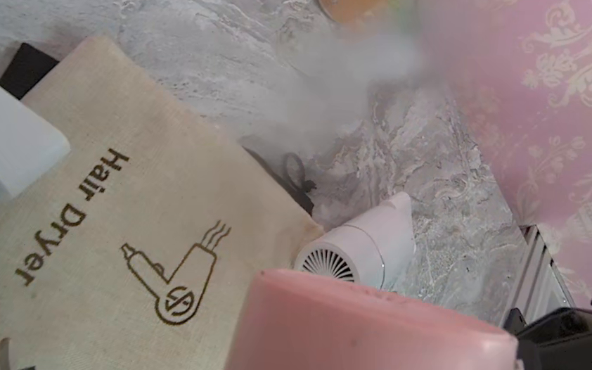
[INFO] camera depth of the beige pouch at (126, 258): 13.9 inches
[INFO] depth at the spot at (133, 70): 14.7 inches
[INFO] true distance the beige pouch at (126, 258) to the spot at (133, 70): 4.8 inches
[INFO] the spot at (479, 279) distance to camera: 25.4 inches
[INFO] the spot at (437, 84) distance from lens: 28.8 inches
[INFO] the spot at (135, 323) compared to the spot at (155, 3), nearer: the spot at (135, 323)
